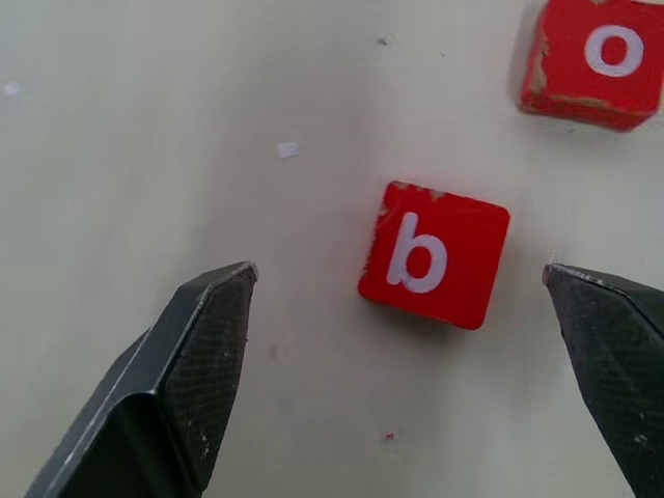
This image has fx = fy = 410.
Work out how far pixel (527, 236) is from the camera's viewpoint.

About 11.3 cm.

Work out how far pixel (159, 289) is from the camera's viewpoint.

About 11.8 cm.

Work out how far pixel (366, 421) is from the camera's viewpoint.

About 11.0 cm.

